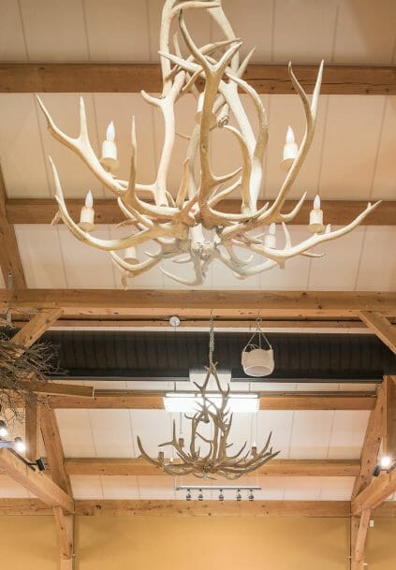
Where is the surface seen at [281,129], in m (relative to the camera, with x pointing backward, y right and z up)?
(-5.85, 0.75, 1.40)

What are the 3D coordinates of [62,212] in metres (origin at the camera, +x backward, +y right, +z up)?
(-2.91, -0.61, 0.32)

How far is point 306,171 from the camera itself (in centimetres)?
622

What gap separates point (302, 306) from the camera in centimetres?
701

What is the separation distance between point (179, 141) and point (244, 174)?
10.9ft

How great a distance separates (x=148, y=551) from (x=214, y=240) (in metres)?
9.20

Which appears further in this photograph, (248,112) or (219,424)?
(219,424)

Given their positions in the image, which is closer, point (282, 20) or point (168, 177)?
point (282, 20)

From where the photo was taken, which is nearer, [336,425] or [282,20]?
[282,20]

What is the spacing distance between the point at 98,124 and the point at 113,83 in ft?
1.57

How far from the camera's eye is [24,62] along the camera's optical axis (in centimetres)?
545

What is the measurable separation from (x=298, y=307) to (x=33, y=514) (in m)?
6.77

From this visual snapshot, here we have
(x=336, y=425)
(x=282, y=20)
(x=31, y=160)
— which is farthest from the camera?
(x=336, y=425)

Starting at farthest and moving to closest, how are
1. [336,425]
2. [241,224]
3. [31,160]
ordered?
[336,425] → [31,160] → [241,224]

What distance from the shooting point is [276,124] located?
5.81m

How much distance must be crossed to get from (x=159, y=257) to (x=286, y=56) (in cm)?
297

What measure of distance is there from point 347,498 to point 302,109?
25.0 ft

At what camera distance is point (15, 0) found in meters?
4.99

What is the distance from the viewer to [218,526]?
11008mm

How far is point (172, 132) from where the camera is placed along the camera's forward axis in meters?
3.19

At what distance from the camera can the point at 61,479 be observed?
10.6 meters

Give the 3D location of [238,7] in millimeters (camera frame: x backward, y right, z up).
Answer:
(-4984, 309, 2125)

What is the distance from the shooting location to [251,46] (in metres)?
5.25
